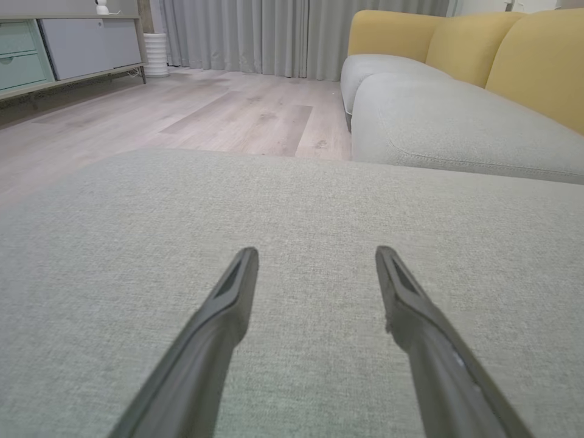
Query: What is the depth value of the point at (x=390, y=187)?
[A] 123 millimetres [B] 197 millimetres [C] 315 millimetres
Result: C
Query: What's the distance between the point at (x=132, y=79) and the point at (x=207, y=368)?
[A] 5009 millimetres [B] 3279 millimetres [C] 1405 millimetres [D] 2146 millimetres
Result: B
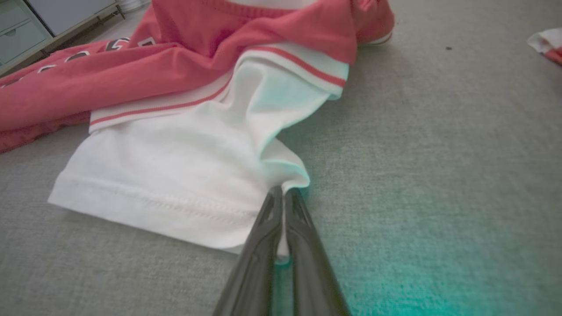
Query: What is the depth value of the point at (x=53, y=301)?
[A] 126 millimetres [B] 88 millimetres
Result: B
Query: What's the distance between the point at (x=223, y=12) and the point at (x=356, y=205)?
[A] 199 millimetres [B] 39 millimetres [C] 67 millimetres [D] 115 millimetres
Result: D
